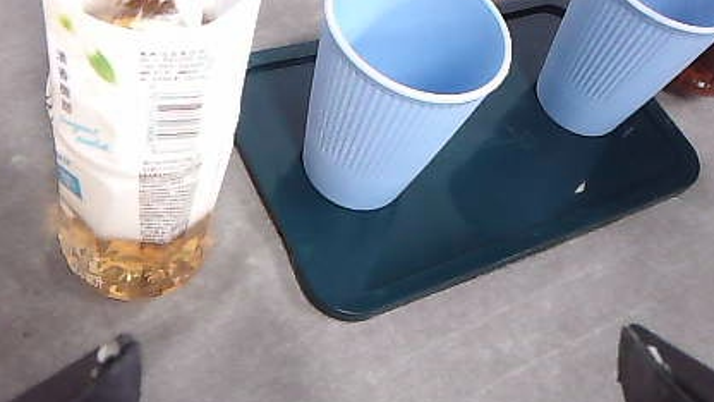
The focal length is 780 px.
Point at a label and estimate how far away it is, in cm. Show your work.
Position in the image: (141, 100)
Opposite edges: (48, 91), (237, 114)
Apparent size = sqrt((237 - 48)**2 + (114 - 91)**2) = 190 px
Actual size ~ 5.8 cm
Depth = focal length * actual size / apparent size = 780 * 5.8 / 190 = 23.8 cm
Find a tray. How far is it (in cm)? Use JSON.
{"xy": [515, 186], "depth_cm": 42.3}
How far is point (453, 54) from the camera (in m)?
0.361
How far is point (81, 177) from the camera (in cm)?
26.8
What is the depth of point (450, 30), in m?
0.358
